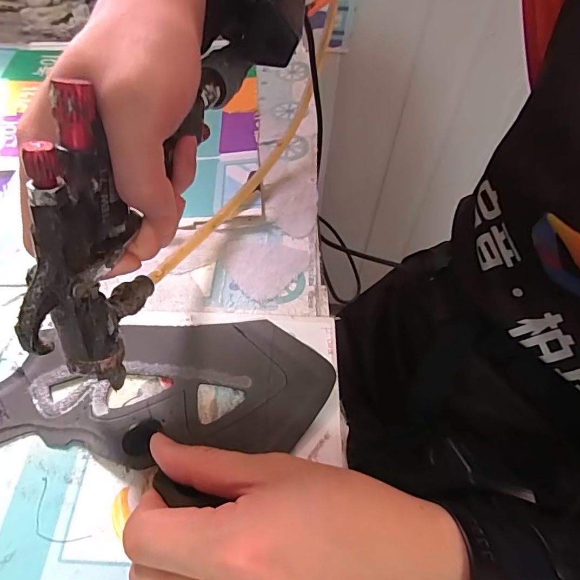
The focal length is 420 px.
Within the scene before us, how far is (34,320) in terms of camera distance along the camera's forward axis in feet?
0.527

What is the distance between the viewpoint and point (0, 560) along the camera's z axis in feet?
0.621

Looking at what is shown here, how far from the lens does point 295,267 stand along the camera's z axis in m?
0.319

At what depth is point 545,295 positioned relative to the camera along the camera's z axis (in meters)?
0.337

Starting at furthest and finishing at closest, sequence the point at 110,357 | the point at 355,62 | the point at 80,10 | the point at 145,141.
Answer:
the point at 355,62 → the point at 80,10 → the point at 110,357 → the point at 145,141

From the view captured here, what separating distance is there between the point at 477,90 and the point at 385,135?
0.166 metres

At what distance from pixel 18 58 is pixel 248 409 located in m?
0.536

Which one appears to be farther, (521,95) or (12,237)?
(521,95)

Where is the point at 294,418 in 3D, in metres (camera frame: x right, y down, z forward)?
(0.002, 0.074, 0.238)

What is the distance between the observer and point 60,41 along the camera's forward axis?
54.3 cm

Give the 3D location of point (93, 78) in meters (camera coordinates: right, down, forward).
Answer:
(-0.074, -0.079, 0.160)

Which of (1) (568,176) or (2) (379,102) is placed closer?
(1) (568,176)

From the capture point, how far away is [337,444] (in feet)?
0.782

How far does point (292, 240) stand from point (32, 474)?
0.234m

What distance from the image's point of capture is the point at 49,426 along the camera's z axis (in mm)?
231

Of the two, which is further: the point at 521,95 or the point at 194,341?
the point at 521,95

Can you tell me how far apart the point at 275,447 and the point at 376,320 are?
335mm

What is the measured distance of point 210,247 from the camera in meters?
0.323

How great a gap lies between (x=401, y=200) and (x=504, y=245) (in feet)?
2.011

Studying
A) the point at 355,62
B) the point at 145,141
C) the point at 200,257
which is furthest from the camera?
the point at 355,62

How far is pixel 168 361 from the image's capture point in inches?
10.28

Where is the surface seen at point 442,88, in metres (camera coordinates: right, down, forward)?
(0.267, -0.352, 0.802)

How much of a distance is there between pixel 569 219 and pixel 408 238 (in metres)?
0.732
